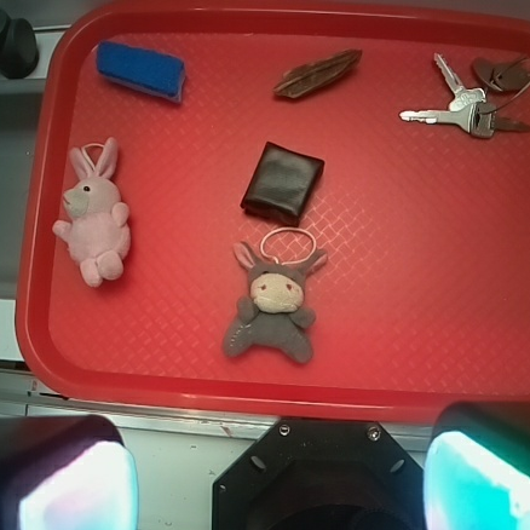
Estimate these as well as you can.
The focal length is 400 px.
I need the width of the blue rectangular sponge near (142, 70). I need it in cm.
Just about 3.2 cm.
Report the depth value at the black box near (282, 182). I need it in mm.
About 275 mm from the camera.
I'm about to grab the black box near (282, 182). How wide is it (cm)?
4.1 cm wide.
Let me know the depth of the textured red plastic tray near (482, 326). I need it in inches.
Estimated at 11.1 in.
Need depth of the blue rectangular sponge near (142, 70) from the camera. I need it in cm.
About 29.5 cm.
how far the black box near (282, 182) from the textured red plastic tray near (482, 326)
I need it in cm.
The distance is about 17.6 cm.
